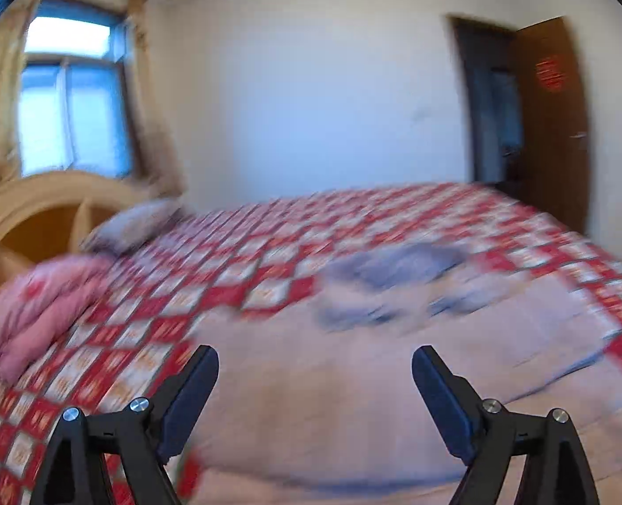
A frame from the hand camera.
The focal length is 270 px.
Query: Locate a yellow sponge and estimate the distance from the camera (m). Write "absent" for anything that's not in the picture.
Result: absent
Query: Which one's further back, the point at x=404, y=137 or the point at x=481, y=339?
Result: the point at x=404, y=137
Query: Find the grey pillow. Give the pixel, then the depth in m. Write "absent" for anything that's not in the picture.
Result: x=135, y=225, 1.090 m
